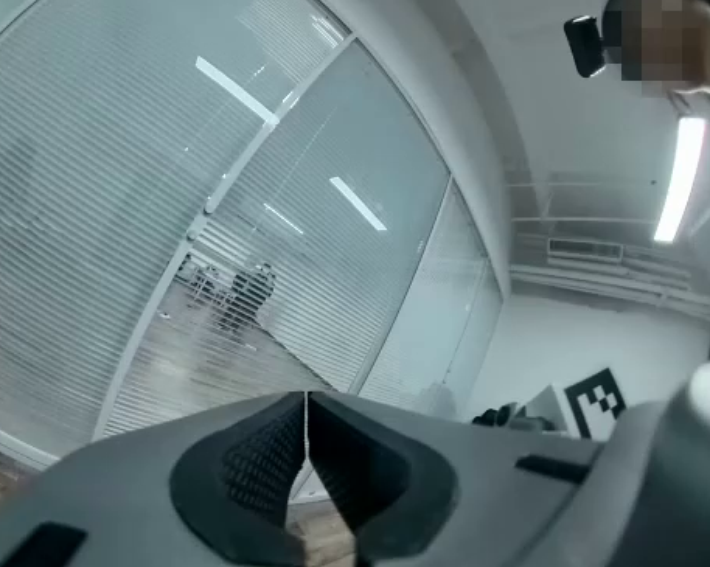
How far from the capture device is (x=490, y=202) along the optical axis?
2.490m

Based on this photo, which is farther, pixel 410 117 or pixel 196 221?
pixel 410 117

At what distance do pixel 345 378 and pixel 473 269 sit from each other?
5.838 feet

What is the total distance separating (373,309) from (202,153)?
1.127 metres

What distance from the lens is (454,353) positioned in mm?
2338

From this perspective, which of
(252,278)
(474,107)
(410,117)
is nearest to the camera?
(252,278)

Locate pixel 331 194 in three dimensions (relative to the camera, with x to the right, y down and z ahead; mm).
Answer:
(-98, -409, 1037)

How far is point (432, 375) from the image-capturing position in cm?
206.0

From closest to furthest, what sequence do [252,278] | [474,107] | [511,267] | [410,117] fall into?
[252,278]
[410,117]
[474,107]
[511,267]

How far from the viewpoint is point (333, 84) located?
0.953 meters

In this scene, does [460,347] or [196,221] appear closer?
[196,221]

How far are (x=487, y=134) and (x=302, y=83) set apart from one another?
2532mm

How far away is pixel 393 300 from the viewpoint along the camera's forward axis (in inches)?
57.94

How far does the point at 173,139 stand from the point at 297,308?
0.821 meters

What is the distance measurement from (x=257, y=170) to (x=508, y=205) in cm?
353.4

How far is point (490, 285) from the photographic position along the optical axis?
9.440 feet

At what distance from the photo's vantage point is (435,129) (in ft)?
5.196

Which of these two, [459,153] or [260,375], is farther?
[459,153]

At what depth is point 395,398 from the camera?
168.5 centimetres

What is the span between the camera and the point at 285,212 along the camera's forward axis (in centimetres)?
88.9

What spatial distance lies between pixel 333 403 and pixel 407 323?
62.29 inches

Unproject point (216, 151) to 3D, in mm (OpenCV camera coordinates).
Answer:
(-466, -471, 654)

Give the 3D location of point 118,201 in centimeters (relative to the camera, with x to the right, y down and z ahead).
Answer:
(-70.9, -25.6, 46.5)
